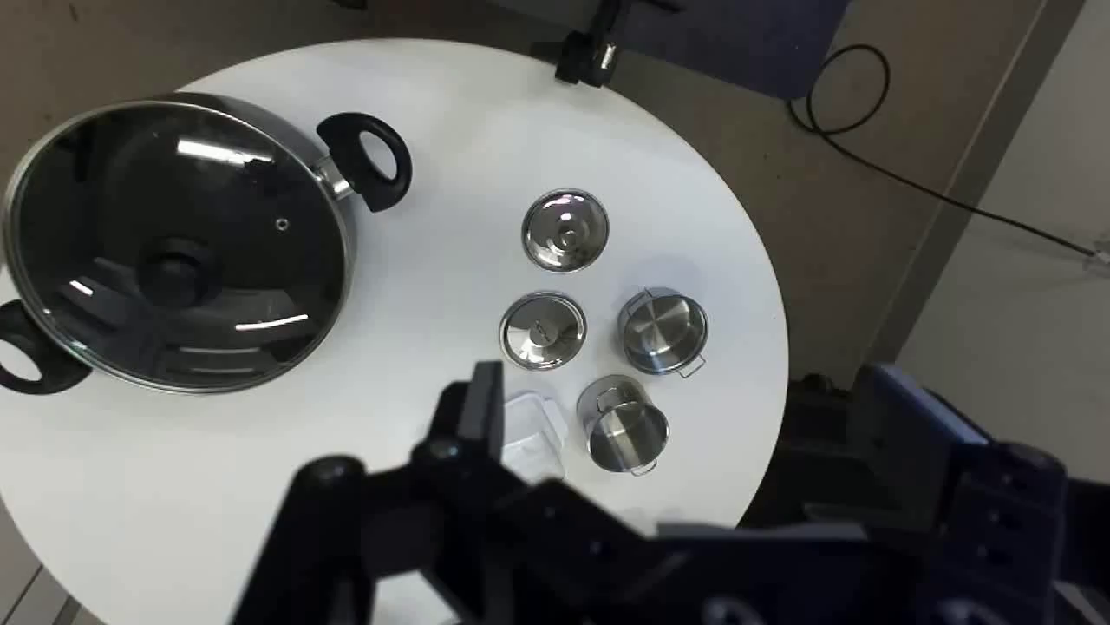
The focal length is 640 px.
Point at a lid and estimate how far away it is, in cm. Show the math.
Pixel: (175, 233)
Edge pixels: (162, 388), (190, 104)
Apparent size = √((190 − 162)² + (388 − 104)²) = 285 px
Physical size ≈ 25.8 cm
Depth = focal length × physical size / apparent size = 640 × 25.8 / 285 = 57.9 cm
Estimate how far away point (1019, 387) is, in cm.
135.7
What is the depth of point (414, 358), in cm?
70.3
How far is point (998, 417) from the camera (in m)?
1.393
